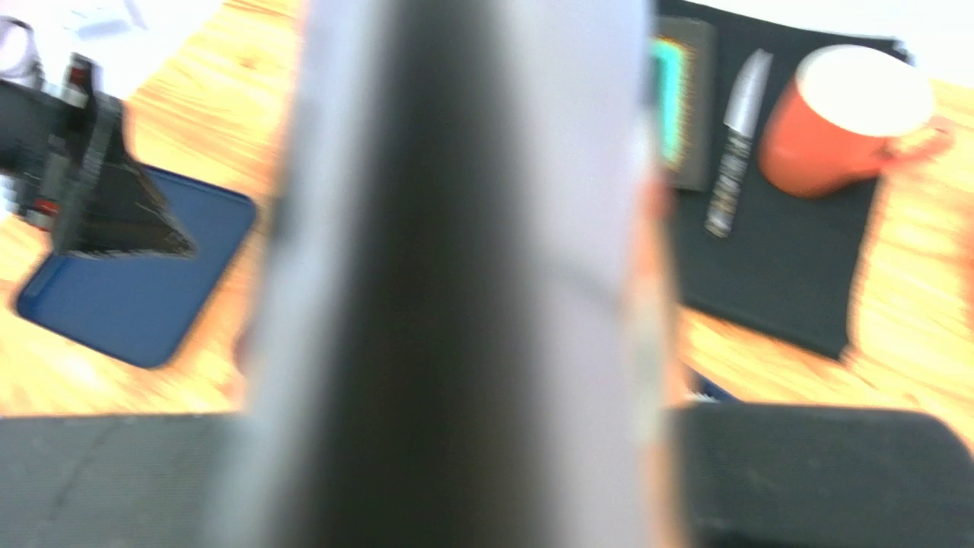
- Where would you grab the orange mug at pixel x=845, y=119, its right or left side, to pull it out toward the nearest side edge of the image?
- right
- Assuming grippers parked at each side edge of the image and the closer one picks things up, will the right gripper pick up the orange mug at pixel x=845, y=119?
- yes
